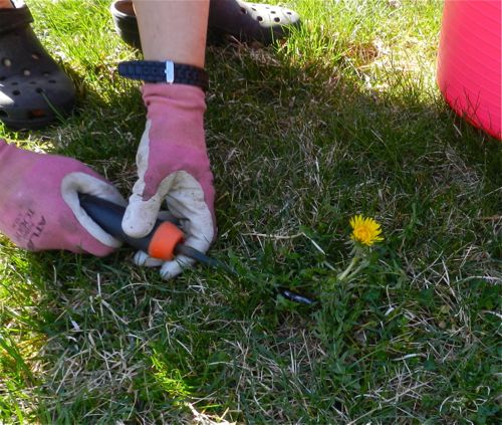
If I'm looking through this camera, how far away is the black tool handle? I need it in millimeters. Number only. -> 992
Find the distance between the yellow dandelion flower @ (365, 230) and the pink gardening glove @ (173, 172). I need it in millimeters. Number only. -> 215
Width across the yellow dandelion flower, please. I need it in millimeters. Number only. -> 36
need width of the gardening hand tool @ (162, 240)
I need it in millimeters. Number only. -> 42
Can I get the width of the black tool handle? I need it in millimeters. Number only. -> 32
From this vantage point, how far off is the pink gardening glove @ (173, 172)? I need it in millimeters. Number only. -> 975
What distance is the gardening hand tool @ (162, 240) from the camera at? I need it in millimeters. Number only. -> 969
